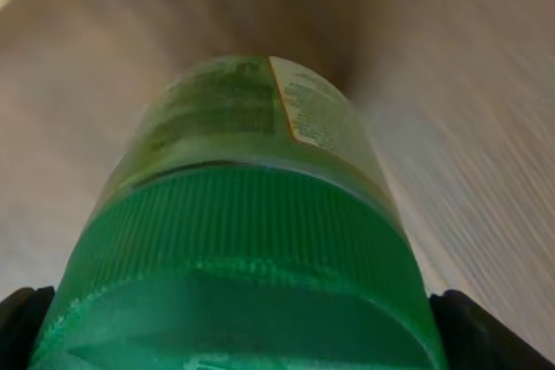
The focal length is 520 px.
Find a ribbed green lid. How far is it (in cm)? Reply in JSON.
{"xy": [240, 314], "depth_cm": 6.8}
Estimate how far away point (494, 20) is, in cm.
16.1
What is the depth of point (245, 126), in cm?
9.5
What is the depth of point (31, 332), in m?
0.079
